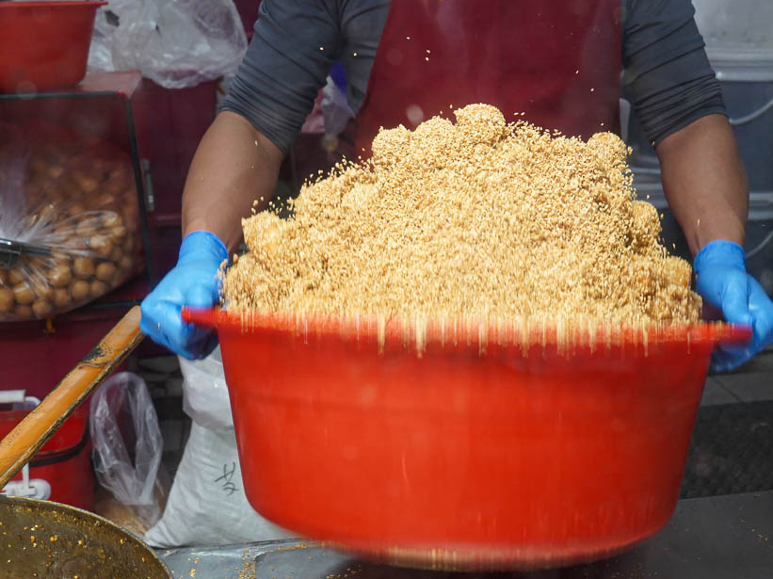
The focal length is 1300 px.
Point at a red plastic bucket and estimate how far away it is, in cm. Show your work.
Pixel: (461, 437)
Edge pixels: (235, 423), (687, 446)
Apparent size = sqrt((687 - 235)**2 + (446 - 423)**2) = 453 px
Real size ~ 39.1 cm
Distance = focal length * real size / apparent size = 1300 * 39.1 / 453 = 112.2 cm
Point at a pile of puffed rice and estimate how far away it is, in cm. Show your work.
Pixel: (469, 233)
Edge pixels: (247, 236), (657, 229)
Apparent size = sqrt((657 - 247)**2 + (236 - 229)**2) = 410 px
Real size ~ 38.5 cm
Distance = focal length * real size / apparent size = 1300 * 38.5 / 410 = 122.1 cm
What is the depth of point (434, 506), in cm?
113.0
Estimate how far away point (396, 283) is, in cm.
115.4
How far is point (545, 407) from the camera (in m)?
1.099
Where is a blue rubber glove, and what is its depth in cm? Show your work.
Pixel: (735, 301)
Edge pixels: (715, 241), (753, 355)
Apparent size = sqrt((753 - 715)**2 + (355 - 241)**2) = 120 px
Real size ~ 12.4 cm
Distance = focal length * real size / apparent size = 1300 * 12.4 / 120 = 134.3 cm
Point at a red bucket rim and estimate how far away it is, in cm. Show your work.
Pixel: (463, 330)
Edge pixels: (185, 321), (750, 335)
Apparent size = sqrt((750 - 185)**2 + (335 - 321)**2) = 565 px
Real size ~ 46.4 cm
Distance = focal length * real size / apparent size = 1300 * 46.4 / 565 = 106.8 cm
